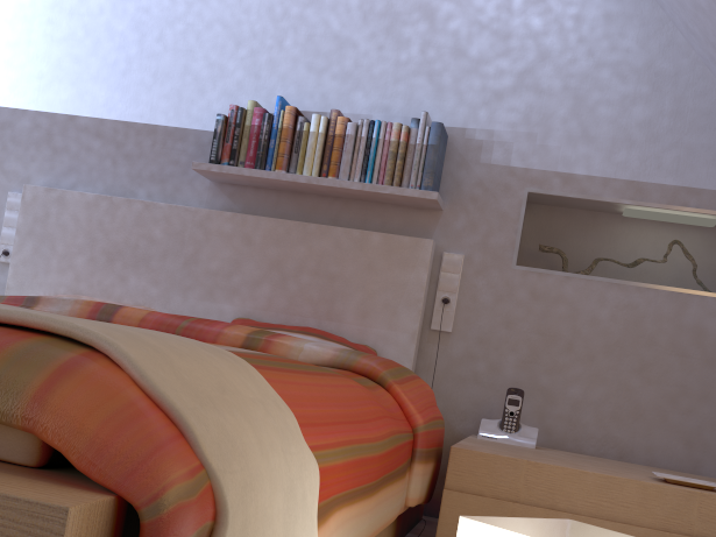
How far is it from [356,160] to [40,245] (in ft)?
4.30

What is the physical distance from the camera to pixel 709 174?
3706 mm

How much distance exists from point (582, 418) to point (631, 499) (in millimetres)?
963

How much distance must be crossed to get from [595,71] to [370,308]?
117cm

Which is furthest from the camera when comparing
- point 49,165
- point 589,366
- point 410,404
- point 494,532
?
point 49,165

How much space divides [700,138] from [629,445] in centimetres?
110

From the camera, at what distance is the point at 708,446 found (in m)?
3.60

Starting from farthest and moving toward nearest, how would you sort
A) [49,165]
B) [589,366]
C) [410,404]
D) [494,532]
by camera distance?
[49,165] > [589,366] > [410,404] > [494,532]

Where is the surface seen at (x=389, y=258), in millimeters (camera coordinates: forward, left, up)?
(3768, -113, 37)

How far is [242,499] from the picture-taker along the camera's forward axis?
1052 mm

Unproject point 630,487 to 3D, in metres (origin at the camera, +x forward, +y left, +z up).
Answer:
(2.73, -0.72, -0.58)

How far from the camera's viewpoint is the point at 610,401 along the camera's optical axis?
3.67 m

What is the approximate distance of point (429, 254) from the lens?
3.74 metres

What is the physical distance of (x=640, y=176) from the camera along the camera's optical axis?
375 cm

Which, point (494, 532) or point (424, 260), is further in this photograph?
point (424, 260)

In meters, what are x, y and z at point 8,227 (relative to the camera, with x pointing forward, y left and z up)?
(4.14, 1.42, 0.17)

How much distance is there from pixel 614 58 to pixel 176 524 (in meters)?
3.26

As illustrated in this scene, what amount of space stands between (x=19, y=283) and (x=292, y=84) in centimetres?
133

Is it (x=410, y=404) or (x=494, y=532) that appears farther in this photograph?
(x=410, y=404)

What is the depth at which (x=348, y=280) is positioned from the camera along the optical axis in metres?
3.78

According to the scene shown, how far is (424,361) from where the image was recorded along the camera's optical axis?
3803 mm

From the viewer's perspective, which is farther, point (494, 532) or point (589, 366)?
point (589, 366)

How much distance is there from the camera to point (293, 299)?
3811 mm
